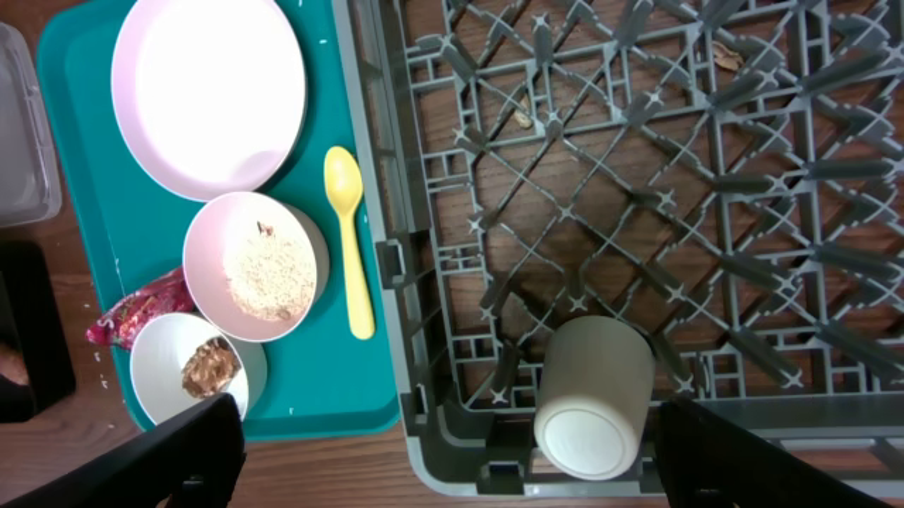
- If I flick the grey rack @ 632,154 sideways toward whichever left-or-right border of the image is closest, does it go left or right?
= right
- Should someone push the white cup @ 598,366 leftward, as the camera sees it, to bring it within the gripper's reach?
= yes
